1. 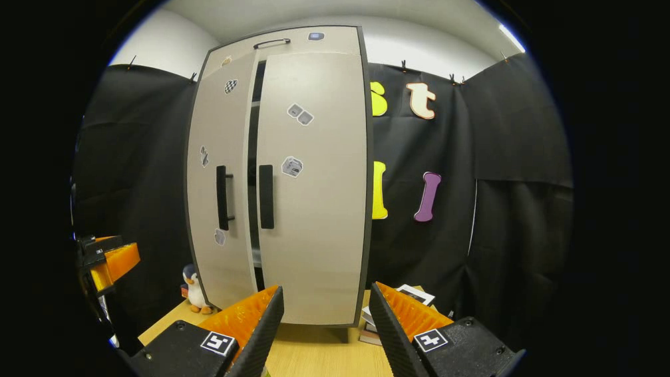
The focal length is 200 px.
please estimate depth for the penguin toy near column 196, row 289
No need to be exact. 544 mm
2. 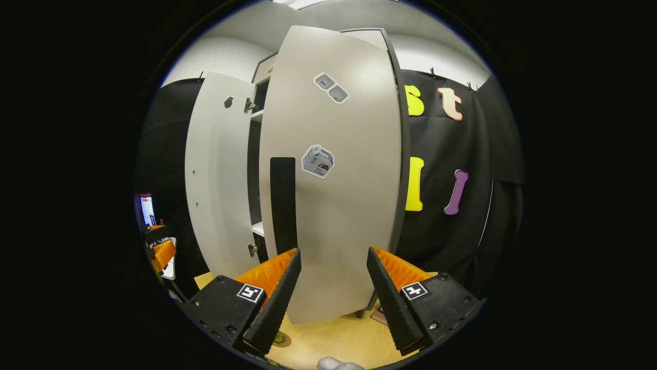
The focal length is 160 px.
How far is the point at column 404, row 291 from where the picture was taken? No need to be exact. 65 mm
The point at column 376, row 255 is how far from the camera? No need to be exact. 124 mm
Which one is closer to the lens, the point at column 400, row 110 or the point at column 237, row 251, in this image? the point at column 400, row 110
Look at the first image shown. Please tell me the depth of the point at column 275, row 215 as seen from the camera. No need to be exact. 418 mm
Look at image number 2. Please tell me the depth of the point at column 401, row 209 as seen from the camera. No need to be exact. 296 mm
